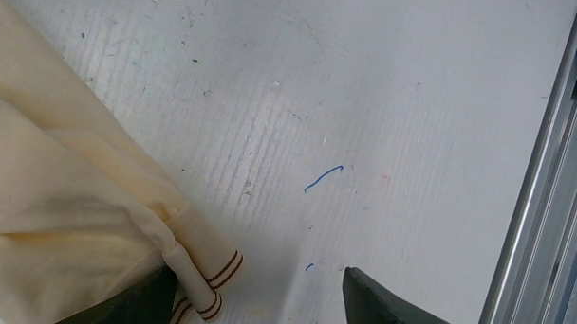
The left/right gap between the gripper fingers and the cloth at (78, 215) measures six centimetres to the left.
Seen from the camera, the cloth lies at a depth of thirteen centimetres.
